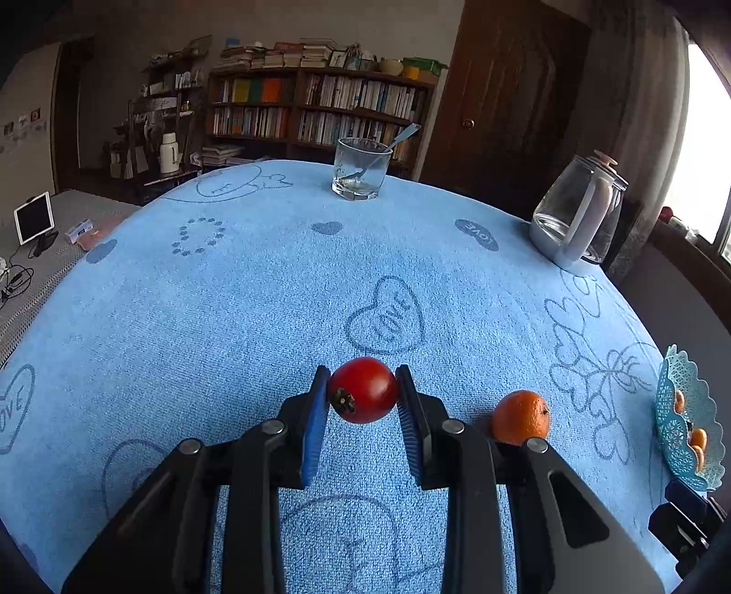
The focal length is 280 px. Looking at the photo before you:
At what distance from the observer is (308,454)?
7.4 centimetres

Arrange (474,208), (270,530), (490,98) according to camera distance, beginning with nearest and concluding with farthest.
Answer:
(270,530) → (474,208) → (490,98)

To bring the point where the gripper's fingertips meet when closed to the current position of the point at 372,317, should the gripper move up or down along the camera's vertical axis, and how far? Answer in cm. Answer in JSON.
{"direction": "up", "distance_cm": 2.3}

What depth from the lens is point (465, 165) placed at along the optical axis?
1.57m

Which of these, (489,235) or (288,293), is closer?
(288,293)

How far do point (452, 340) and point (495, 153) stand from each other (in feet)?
5.82

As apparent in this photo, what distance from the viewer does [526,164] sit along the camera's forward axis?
1.42 m

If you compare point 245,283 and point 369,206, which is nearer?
point 245,283

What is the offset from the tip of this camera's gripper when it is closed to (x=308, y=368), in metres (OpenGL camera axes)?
(-0.032, -0.005, -0.030)

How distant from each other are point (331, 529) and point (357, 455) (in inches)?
1.64

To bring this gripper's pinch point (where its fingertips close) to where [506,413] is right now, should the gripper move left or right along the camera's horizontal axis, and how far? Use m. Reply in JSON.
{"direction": "right", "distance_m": 0.084}

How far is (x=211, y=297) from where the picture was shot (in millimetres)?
178

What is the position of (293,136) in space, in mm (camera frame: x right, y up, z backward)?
(-455, 1081, -1580)

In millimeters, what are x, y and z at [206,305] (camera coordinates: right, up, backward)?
(-107, -3, -172)

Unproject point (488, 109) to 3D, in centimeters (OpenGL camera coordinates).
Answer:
(78.1, 118.8, -131.0)

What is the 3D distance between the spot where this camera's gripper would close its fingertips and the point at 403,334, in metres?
0.07

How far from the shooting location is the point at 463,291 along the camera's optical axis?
0.25 metres

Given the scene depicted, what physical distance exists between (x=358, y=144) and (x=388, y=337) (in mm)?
291

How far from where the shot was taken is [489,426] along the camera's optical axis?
151 mm

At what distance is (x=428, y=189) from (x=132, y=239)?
0.44 meters

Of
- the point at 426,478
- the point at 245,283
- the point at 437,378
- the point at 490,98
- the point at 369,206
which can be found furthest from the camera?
the point at 490,98

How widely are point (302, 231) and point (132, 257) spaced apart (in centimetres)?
16.7

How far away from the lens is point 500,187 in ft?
5.18

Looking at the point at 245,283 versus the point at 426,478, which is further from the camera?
the point at 245,283

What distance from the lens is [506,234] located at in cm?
39.2

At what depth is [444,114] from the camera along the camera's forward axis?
4.647ft

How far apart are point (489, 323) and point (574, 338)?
0.11 metres
